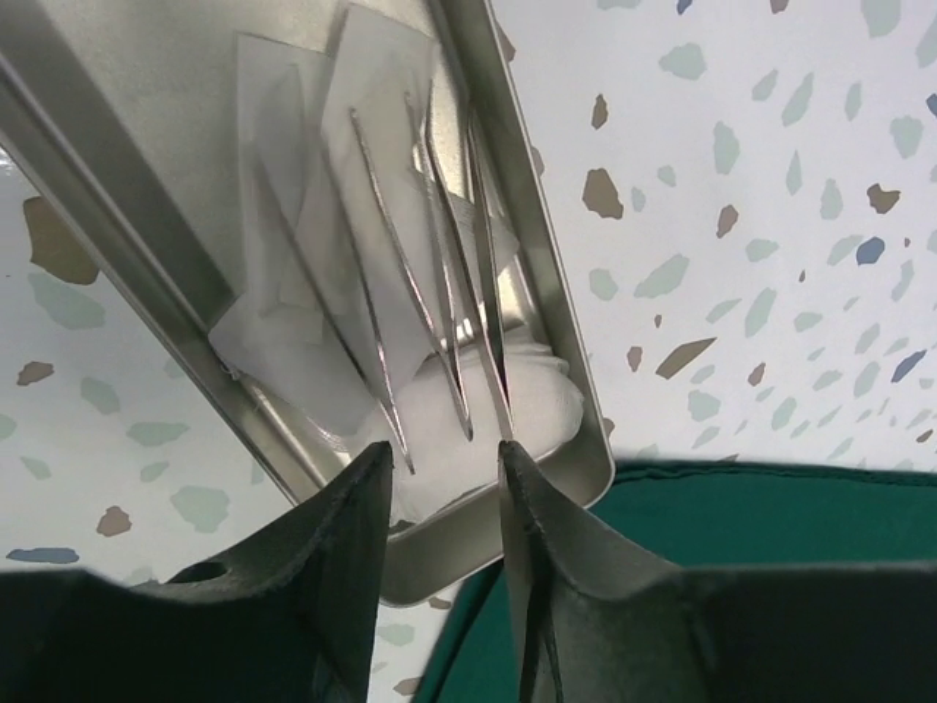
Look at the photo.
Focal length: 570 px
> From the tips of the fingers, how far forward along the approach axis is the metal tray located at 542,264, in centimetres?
approx. 5.0 cm
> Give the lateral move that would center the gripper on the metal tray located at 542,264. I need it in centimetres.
2.7 cm right
